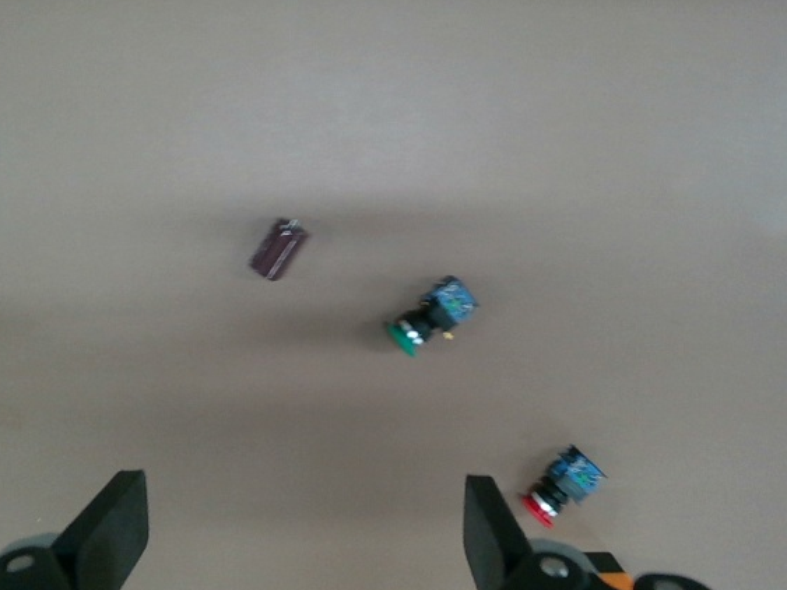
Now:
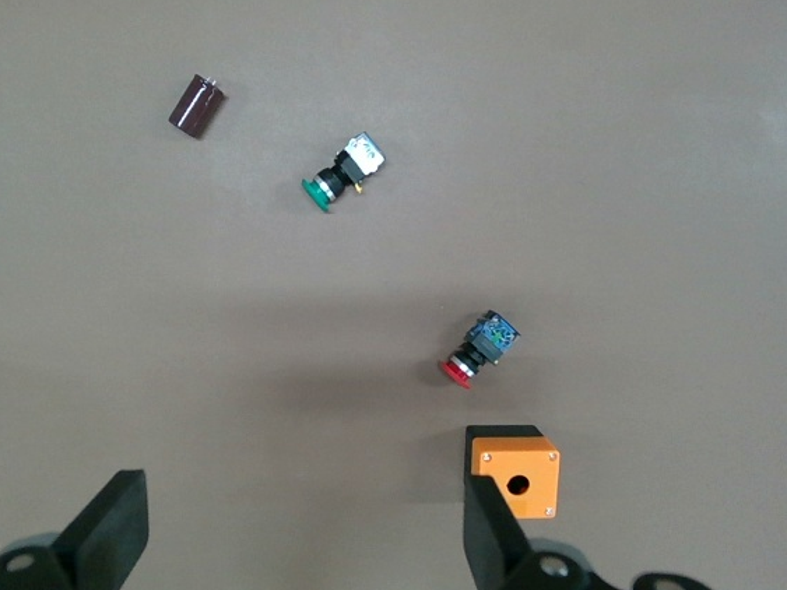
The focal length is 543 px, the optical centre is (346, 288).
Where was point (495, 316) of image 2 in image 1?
[580, 456]
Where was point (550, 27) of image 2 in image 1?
[650, 165]
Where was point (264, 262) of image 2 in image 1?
[343, 400]
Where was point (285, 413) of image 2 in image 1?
[360, 543]
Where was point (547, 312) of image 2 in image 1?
[629, 446]
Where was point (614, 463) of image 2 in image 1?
hidden
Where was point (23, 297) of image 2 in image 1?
[91, 433]
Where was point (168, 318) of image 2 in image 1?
[242, 454]
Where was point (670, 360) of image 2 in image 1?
[752, 491]
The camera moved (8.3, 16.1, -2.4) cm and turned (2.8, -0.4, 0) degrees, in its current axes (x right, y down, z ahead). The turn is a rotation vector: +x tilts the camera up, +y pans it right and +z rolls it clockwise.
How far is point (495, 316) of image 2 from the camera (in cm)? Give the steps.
Same point in image 1: (580, 456)
Lens distortion: small
Without the rotation = (580, 456) rotated by (-2.8, 0.4, 0) degrees = (588, 486)
Shift in y = 486 − 316 = 170 px
Pixels from centre = 486 − 288 = 198 px
Depth = (focal length × move down − pixels from centre × move ahead) / shift = (543 × 16.1 − 198 × (-2.4)) / 170 = (8742.3 − (-475.2)) / 170 = 9217.5 / 170 = 54.2 cm
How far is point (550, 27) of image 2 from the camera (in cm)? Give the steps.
Same point in image 1: (650, 165)
Lens distortion: small
Without the rotation = (650, 165) rotated by (-2.8, 0.4, 0) degrees = (652, 192)
Shift in y = 192 − 27 = 165 px
Pixels from centre = 192 − 288 = -96 px
Depth = (focal length × move down − pixels from centre × move ahead) / shift = (543 × 16.1 − (-96) × (-2.4)) / 165 = (8742.3 − 230.4) / 165 = 8511.9 / 165 = 51.6 cm
